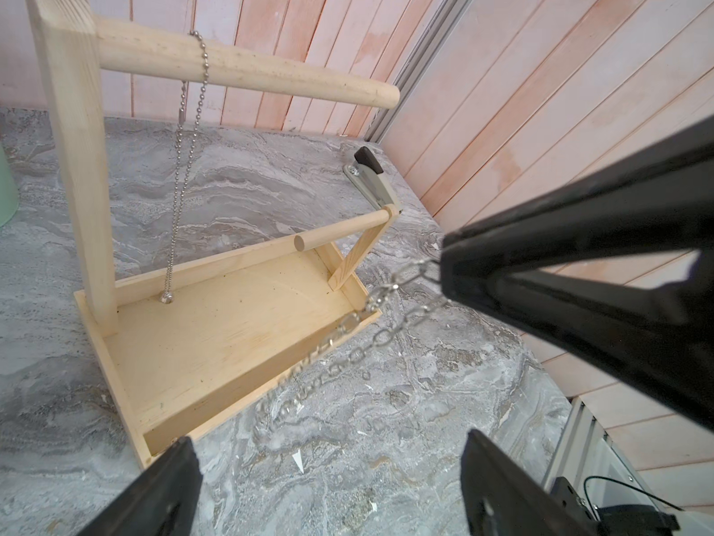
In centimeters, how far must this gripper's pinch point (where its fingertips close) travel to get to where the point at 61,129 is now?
16.0

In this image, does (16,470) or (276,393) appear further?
(276,393)

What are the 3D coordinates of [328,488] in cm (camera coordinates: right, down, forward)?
(-3.0, 20.6, 29.4)

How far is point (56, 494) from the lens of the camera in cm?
19.0

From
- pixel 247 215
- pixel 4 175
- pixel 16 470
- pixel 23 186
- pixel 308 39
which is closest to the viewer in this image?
pixel 16 470

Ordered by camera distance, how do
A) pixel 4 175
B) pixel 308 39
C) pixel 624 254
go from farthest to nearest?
pixel 308 39, pixel 4 175, pixel 624 254

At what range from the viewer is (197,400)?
267 millimetres

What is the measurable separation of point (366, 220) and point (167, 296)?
221mm

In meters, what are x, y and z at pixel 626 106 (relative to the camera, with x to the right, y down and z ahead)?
(0.431, -0.243, 0.534)

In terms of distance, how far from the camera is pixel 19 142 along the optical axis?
0.301 m

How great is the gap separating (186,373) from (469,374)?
1.373 ft

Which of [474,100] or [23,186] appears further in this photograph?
[474,100]

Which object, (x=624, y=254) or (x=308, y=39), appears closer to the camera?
(x=624, y=254)

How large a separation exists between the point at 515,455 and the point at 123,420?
1.638 ft

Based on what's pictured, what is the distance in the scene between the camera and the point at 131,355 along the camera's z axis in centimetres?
25.6

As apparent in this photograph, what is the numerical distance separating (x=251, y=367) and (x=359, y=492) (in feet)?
0.540

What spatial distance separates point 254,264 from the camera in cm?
38.1

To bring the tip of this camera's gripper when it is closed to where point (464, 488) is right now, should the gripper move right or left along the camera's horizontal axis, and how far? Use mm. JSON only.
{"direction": "right", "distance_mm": 42}

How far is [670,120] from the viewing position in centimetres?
50.9

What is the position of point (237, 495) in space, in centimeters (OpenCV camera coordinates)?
(-10.5, 18.5, 24.9)

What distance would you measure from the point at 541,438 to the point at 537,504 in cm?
55.7

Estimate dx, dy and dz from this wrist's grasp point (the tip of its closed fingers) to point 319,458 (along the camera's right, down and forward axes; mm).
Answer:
(-31, 132, 211)

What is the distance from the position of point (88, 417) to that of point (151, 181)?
0.268m

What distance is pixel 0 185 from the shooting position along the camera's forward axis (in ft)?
0.779

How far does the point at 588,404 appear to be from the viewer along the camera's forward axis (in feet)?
2.079

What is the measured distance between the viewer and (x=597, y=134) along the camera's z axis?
56.1cm

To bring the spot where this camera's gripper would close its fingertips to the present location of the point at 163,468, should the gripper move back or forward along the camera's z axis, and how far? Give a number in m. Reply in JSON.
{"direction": "back", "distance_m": 0.021}
